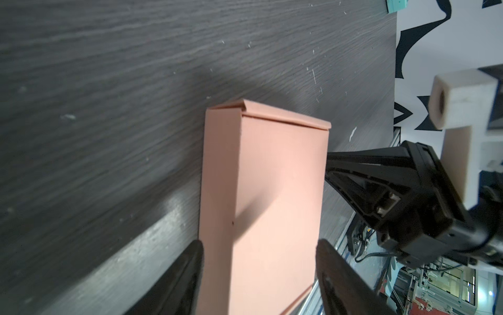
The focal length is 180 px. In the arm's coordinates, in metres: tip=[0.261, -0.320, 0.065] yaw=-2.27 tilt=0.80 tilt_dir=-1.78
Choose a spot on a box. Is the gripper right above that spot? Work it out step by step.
Box: pixel (264, 153)
Spot straight below the gripper: (242, 242)
Offset right in the picture ≈ 0.017 m
Offset up in the picture ≈ 0.047 m
Picture right, in the arm's axes = (cos(yaw), sin(yaw)) = (cos(-2.27), sin(-2.27)) = (-0.644, -0.765)
Picture up, in the arm's axes = (-sin(yaw), cos(yaw)) = (0.765, -0.644)
Move = offset right × picture right + offset up × picture up = 0.017 × (-0.644, -0.765) + 0.047 × (0.765, -0.644) = (0.025, -0.043) m
Goal = tip + move = (0.261, -0.320) + (0.025, -0.043) = (0.286, -0.363) m
Distance to move = √(0.025² + (-0.043)²) = 0.050 m
Lined up (within 0.02 m)? 0.050 ≥ 0.02, so no
